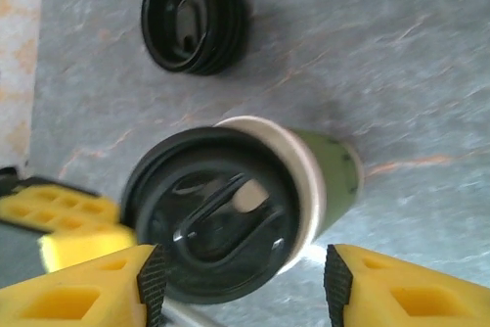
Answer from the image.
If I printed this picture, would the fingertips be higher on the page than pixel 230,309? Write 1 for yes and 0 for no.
1
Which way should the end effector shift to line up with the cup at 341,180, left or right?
Right
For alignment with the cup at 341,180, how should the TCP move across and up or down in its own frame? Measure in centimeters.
5.9 cm right; 6.2 cm down
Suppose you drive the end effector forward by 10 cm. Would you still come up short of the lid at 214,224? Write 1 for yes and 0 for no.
0
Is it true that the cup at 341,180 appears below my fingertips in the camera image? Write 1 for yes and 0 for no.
0
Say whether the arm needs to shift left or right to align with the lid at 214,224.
Left
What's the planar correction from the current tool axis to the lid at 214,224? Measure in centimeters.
1.3 cm left; 4.9 cm down
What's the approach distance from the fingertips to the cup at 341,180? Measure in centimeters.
12.2 cm
